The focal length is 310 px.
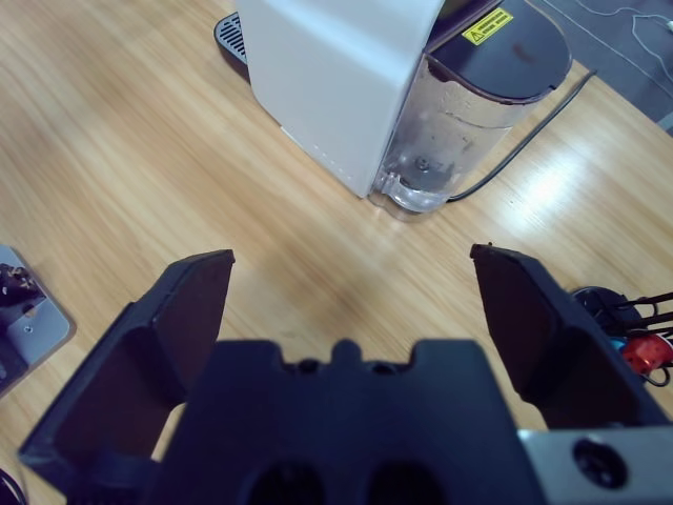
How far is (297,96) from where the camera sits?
0.288m

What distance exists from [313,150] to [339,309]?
0.565 feet

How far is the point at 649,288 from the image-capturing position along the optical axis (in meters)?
0.352

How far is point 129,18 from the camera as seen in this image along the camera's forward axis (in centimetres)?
37.2

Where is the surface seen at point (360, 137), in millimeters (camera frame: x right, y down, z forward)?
(13, -110, 265)

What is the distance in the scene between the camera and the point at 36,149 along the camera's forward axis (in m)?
0.304

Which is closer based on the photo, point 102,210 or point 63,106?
point 102,210

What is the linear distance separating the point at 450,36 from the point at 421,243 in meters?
0.184

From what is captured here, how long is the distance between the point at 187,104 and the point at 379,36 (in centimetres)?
25.1

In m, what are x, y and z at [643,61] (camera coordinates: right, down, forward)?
(1.760, -1.216, 1.750)

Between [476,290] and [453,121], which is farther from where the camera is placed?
[476,290]

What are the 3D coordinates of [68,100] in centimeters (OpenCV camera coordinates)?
(-29.7, -18.0, 32.6)

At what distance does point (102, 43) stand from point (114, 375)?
1.548 ft

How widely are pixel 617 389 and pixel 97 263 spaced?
35.4 centimetres

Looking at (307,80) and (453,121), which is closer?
(453,121)

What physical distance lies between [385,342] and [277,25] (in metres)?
0.278

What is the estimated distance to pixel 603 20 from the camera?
1827 mm

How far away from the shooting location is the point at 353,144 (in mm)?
279

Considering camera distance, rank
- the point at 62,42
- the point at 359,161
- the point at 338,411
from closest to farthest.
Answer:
the point at 338,411 → the point at 359,161 → the point at 62,42

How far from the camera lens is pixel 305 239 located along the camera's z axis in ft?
1.027

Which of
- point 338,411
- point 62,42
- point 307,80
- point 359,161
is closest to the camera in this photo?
point 338,411

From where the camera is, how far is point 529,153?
1.279 feet

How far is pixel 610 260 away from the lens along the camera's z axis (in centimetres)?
35.6
